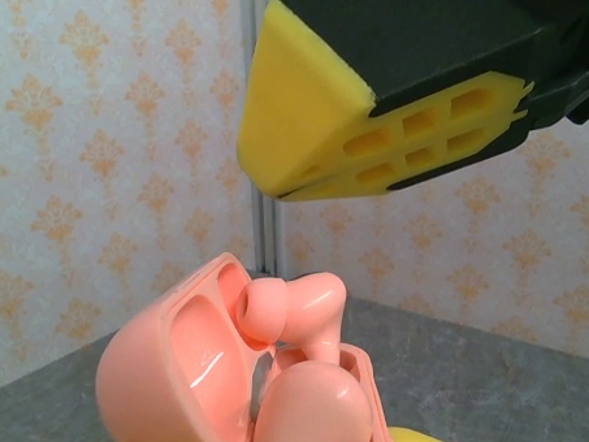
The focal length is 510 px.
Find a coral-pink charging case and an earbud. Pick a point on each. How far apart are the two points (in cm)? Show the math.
Coral-pink charging case: at (177, 368), depth ≈ 5.3 cm
Earbud: at (312, 430), depth ≈ 5.9 cm
Offset across the image ≈ 1.6 cm
Depth offset = 5.9 - 5.3 = 0.6 cm
Total distance = √(offset across the image² + depth offset²) = √(1.6² + 0.6²) = 1.7 cm
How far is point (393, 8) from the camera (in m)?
0.100
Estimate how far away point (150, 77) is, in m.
0.630
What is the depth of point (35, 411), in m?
0.505
